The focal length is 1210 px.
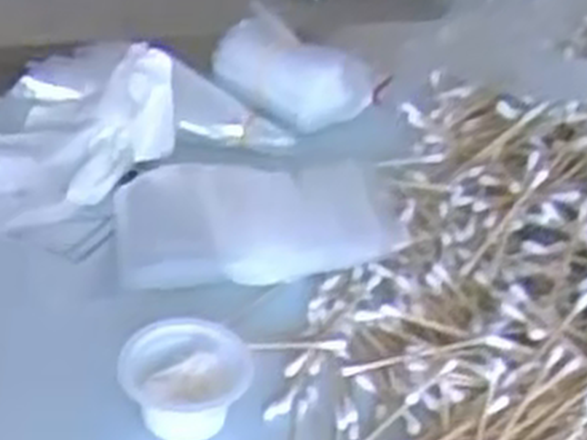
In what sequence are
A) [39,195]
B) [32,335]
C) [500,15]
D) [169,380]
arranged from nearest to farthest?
[169,380] → [32,335] → [39,195] → [500,15]

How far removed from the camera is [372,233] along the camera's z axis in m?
0.58

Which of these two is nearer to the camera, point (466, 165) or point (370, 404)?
point (370, 404)

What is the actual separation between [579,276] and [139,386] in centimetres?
21.6

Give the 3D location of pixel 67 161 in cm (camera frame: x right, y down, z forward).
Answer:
(-11.6, -3.0, 61.7)

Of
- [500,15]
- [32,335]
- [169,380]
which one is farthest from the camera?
[500,15]

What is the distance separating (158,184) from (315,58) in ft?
0.42

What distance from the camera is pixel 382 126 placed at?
680 mm

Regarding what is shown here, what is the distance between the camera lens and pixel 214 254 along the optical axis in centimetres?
56.7

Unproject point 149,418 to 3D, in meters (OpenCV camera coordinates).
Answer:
(-0.059, 0.082, 0.495)

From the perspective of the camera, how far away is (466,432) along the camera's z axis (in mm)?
501

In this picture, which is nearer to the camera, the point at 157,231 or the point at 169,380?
the point at 169,380

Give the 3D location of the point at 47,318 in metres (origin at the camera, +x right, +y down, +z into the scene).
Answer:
(-0.114, 0.045, 0.557)

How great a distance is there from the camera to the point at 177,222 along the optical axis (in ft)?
1.88

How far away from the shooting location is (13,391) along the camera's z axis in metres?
0.54

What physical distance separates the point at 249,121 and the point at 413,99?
0.10 metres

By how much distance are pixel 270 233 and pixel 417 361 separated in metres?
0.10

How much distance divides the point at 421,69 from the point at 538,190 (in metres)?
0.12

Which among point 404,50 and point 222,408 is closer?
point 222,408

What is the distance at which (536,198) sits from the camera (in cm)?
59.9

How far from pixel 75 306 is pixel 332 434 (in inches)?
5.49

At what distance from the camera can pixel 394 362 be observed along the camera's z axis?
1.742 feet

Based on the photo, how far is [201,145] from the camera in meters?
0.66
